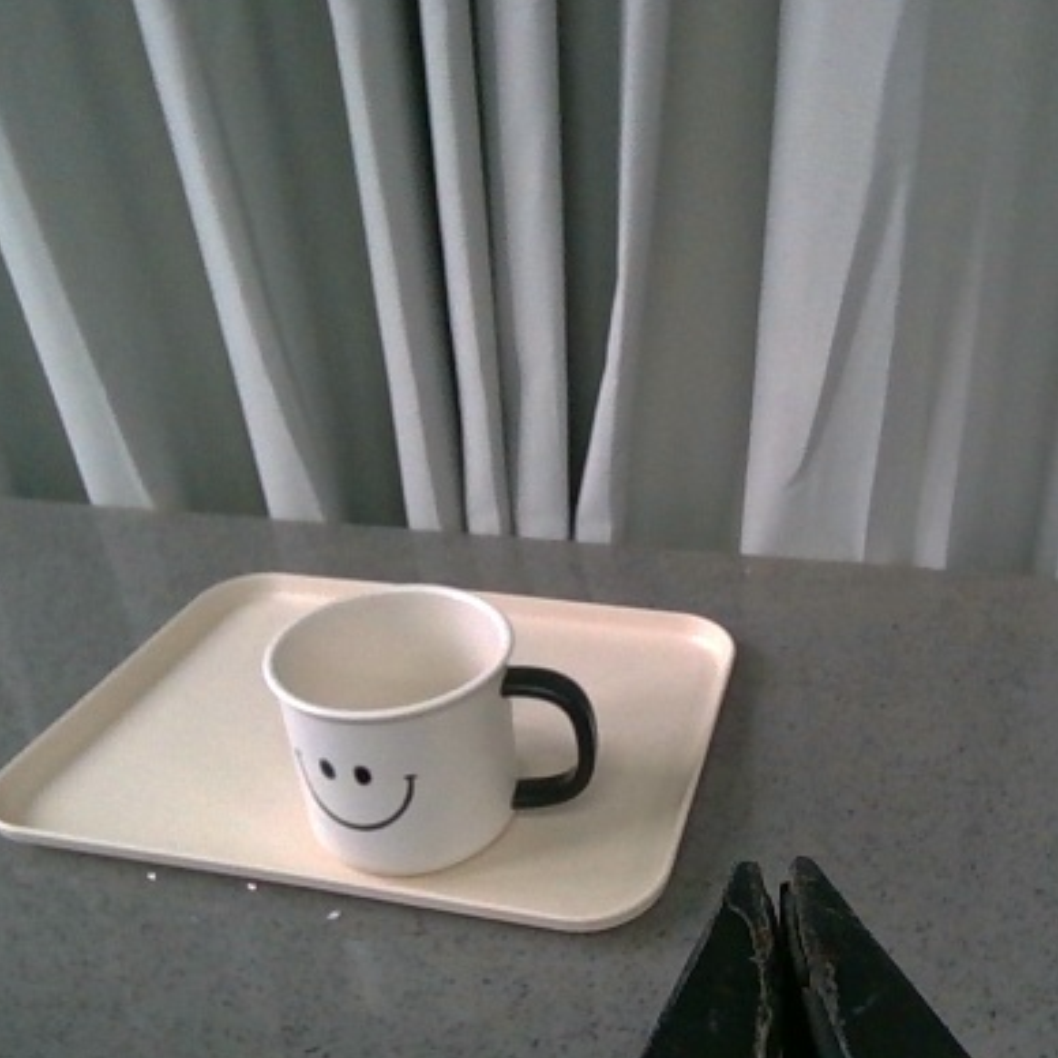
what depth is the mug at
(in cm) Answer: 47.9
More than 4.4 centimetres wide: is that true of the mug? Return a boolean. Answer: true
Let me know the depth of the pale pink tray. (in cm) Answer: 50.2
